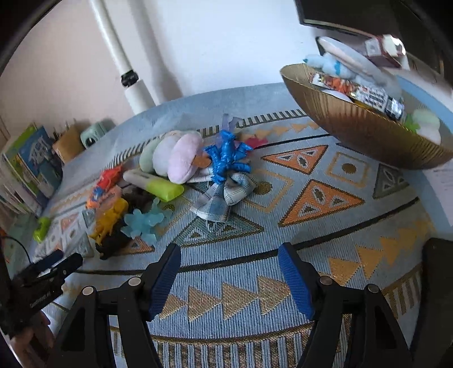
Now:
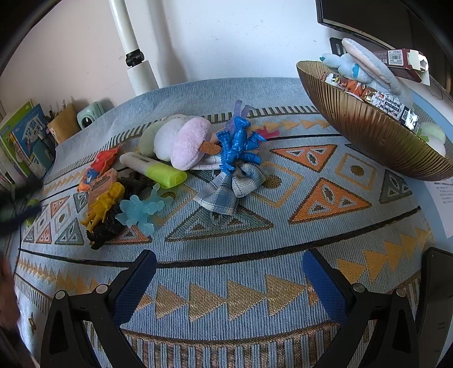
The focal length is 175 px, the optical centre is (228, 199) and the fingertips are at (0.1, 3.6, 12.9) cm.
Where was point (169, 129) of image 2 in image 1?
[165, 146]
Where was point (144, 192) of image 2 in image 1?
[146, 206]
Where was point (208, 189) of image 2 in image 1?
[203, 199]
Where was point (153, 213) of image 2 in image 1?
[154, 224]
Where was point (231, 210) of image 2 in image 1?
[223, 217]
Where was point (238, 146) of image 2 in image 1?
[226, 158]
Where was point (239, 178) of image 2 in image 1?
[230, 187]
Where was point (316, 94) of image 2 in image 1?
[300, 98]
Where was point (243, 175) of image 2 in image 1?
[234, 184]
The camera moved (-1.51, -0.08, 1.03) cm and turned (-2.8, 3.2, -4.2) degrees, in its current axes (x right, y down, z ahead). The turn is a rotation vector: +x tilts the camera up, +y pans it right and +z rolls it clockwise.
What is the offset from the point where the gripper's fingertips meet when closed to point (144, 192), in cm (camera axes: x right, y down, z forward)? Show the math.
Match in image 1: (146, 206)
Lens distortion: small
Corrected for the turn = (146, 206) rotated by (2.8, -3.2, 4.2) degrees = (134, 191)
Parallax in x = 134 - 144 = -10 px
Pixels from centre = 134 - 228 = -94 px
Depth = (focal length × move right - pixels from centre × move ahead) / parallax = (175 × (-1.51) - (-94) × 1.03) / (-10) = (-264.25 - (-96.82)) / (-10) = -167.43 / (-10) = 16.7 cm
Right of the camera ≈ -8.7 cm
Down from the camera ≈ -0.7 cm
Offset = (right, down, depth) - fingertips = (-8.7, -0.7, 16.7) - (0.1, 3.6, 12.9) = (-8.8, -4.3, 3.8) cm
Is that point where the fingertips would close? no
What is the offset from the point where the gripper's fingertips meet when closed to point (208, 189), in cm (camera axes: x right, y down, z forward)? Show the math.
Match in image 1: (203, 199)
Lens distortion: small
Corrected for the turn = (203, 199) rotated by (2.8, -3.2, 4.2) degrees = (193, 188)
Parallax in x = 193 - 208 = -15 px
Pixels from centre = 193 - 228 = -35 px
Depth = (focal length × move right - pixels from centre × move ahead) / parallax = (175 × (-1.51) - (-35) × 1.03) / (-15) = (-264.25 - (-36.05)) / (-15) = -228.2 / (-15) = 15.2 cm
Right of the camera = (x - centre x) × depth / focal length = (208 - 228) × 15.2 / 175 = -1.7 cm
Down from the camera = (y - centre y) × depth / focal length = (189 - 199) × 15.2 / 175 = -0.9 cm
Offset = (right, down, depth) - fingertips = (-1.7, -0.9, 15.2) - (0.1, 3.6, 12.9) = (-1.8, -4.5, 2.3) cm
Is that point where the fingertips would close? no
